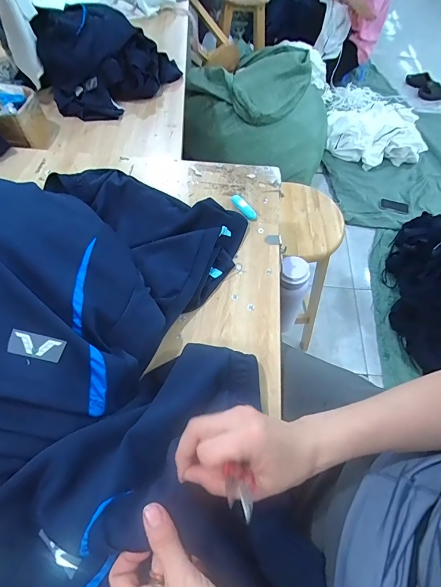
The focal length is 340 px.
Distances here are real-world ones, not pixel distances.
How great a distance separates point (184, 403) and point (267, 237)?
34.2 cm

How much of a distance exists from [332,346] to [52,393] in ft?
3.899

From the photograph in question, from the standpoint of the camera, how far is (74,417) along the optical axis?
1.252ft

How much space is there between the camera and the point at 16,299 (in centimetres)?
36.7

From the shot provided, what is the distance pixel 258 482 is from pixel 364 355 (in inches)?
47.16

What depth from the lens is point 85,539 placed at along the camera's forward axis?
0.272m

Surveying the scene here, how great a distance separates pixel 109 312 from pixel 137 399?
0.115 metres

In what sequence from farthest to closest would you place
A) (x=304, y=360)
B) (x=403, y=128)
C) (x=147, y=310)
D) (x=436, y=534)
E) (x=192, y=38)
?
(x=403, y=128) > (x=192, y=38) > (x=304, y=360) > (x=147, y=310) > (x=436, y=534)

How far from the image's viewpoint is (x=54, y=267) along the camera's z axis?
411 millimetres

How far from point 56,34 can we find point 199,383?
0.866 metres

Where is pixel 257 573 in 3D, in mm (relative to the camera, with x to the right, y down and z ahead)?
(33, 252, 308)

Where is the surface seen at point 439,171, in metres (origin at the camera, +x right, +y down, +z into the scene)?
(1.160, -0.646, 1.818)

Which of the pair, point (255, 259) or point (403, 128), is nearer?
point (255, 259)

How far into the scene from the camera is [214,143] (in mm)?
1499

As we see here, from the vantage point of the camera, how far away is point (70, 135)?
0.833 metres

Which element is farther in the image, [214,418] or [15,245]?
[15,245]

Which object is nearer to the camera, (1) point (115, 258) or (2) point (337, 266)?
(1) point (115, 258)

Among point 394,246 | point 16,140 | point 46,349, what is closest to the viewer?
point 46,349

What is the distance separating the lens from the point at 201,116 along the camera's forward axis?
4.686 ft

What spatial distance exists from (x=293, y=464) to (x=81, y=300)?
11.08 inches

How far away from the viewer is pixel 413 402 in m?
0.343

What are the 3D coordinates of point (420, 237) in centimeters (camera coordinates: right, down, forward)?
(84.2, -23.5, 144.5)

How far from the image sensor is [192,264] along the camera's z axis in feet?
1.783
